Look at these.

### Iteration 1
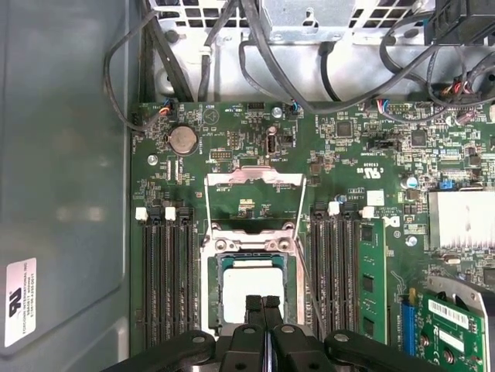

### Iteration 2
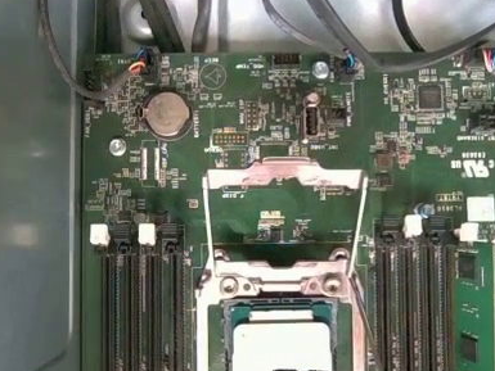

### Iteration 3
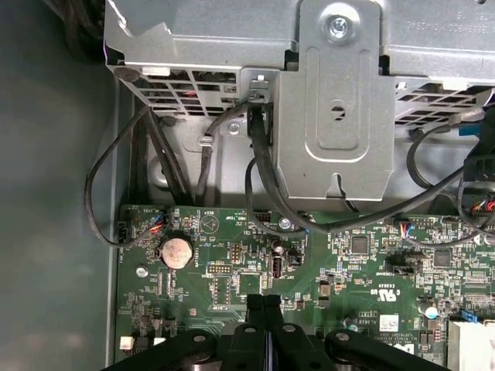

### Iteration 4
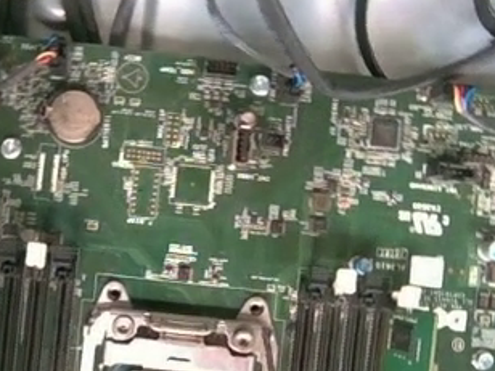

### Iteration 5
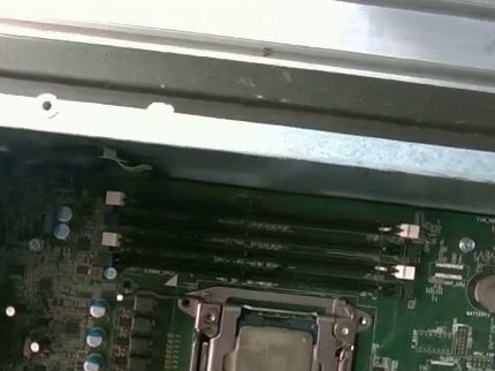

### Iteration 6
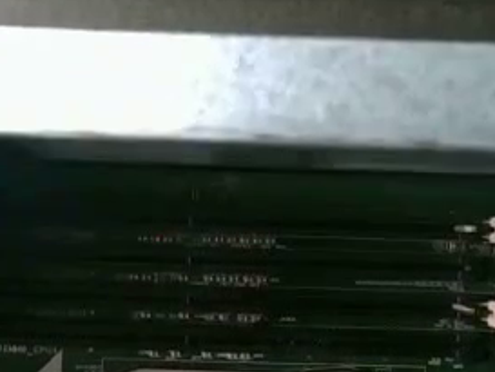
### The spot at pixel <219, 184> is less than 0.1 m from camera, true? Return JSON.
{"value": false}

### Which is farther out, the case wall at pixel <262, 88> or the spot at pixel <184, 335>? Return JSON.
{"value": "spot at pixel <184, 335>"}

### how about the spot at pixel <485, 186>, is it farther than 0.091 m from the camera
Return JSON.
{"value": true}

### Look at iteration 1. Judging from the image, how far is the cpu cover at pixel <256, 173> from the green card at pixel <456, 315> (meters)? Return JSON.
{"value_m": 0.152}

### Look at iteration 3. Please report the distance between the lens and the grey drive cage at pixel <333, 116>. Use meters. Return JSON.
{"value_m": 0.126}

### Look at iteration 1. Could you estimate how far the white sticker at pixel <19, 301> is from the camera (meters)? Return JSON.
{"value_m": 0.117}

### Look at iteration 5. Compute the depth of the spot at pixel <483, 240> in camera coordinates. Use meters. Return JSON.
{"value_m": 0.257}

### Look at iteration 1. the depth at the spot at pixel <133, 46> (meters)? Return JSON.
{"value_m": 0.237}

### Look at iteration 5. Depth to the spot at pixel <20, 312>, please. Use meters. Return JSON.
{"value_m": 0.222}

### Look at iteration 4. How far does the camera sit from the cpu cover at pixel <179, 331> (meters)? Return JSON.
{"value_m": 0.239}

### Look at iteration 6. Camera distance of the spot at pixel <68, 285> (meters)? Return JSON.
{"value_m": 0.192}

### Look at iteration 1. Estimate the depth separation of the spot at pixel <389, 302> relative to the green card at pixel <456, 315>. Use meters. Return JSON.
{"value_m": 0.053}

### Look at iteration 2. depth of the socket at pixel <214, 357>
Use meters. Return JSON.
{"value_m": 0.230}

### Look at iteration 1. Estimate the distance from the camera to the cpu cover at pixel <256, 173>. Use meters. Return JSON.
{"value_m": 0.230}

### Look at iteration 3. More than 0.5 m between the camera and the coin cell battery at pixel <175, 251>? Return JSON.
{"value": false}

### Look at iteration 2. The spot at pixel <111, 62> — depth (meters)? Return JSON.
{"value_m": 0.243}

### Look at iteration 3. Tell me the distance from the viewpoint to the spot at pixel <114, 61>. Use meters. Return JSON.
{"value_m": 0.129}

